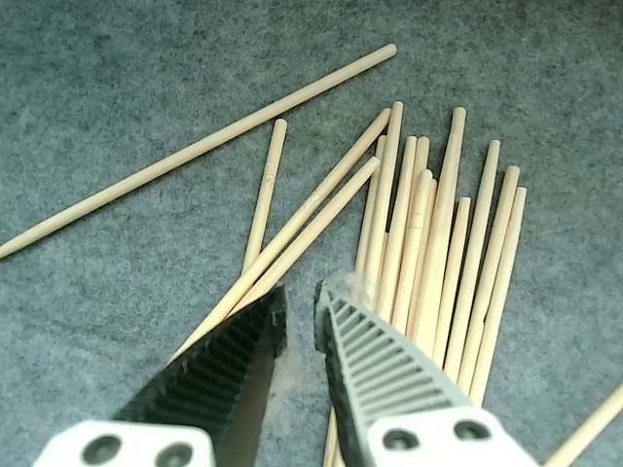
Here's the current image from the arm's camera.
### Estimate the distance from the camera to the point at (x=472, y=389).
172 millimeters.

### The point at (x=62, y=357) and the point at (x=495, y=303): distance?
169 millimeters.

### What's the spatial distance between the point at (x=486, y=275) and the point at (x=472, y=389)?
45 millimeters.

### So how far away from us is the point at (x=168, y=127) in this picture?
183 millimeters.

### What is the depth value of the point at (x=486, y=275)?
179 millimeters.

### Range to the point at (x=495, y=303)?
178 millimeters.

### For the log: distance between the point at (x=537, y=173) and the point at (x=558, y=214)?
19 millimeters.

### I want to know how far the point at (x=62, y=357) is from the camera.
167 millimeters.

